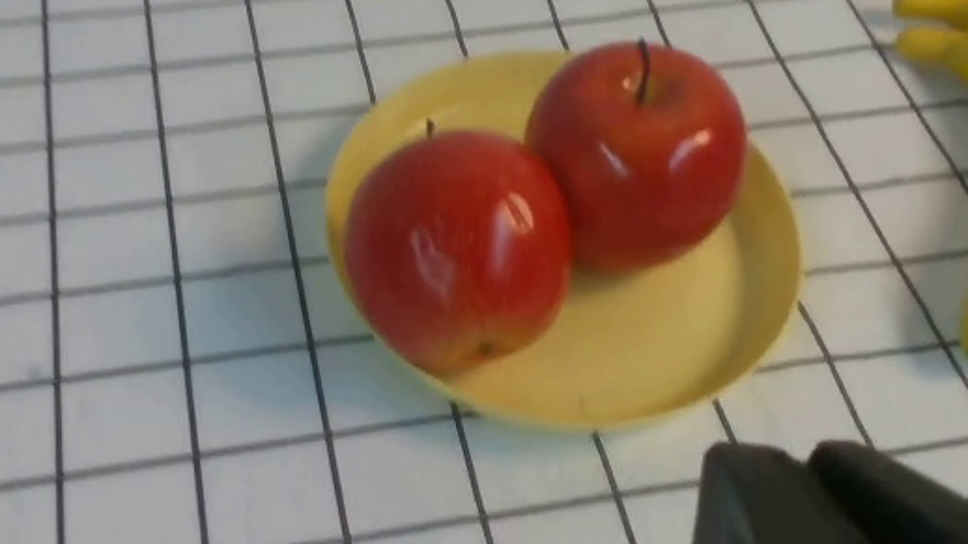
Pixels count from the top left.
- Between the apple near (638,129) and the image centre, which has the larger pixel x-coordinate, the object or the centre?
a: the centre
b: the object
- b
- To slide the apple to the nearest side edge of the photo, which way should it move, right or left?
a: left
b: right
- b
